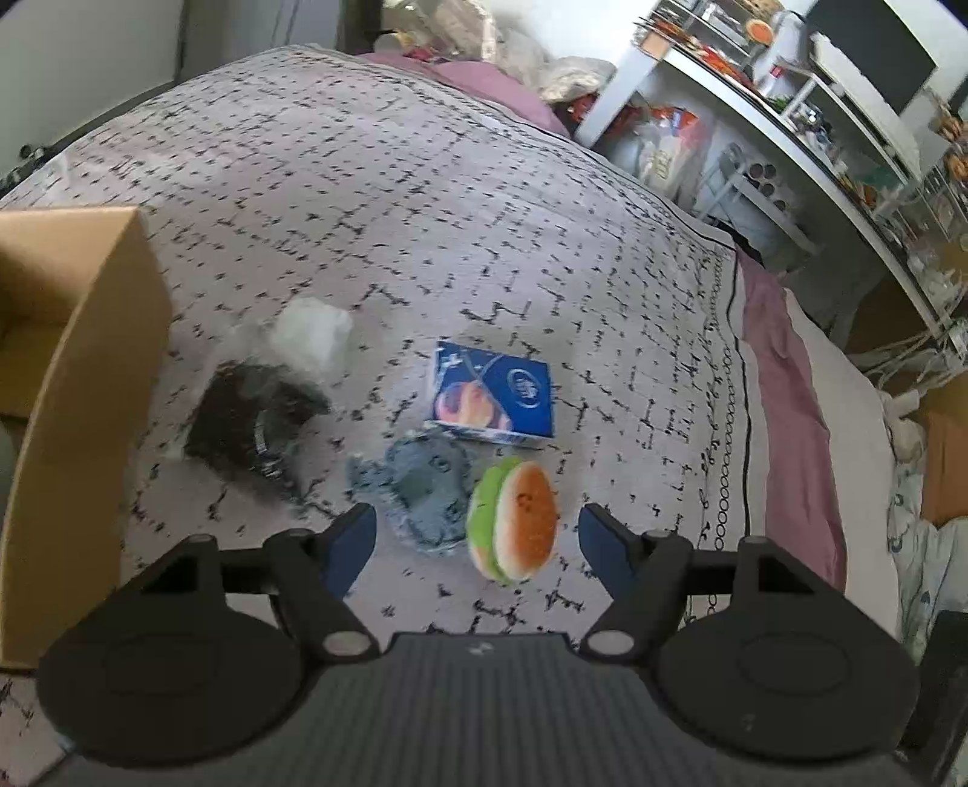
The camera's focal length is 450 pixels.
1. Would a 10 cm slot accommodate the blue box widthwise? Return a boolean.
True
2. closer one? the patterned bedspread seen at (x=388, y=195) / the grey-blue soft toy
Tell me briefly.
That would be the grey-blue soft toy.
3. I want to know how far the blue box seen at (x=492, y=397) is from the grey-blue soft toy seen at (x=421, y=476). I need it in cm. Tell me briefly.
roughly 6.2 cm
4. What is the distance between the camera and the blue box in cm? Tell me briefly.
Its depth is about 24.7 cm.
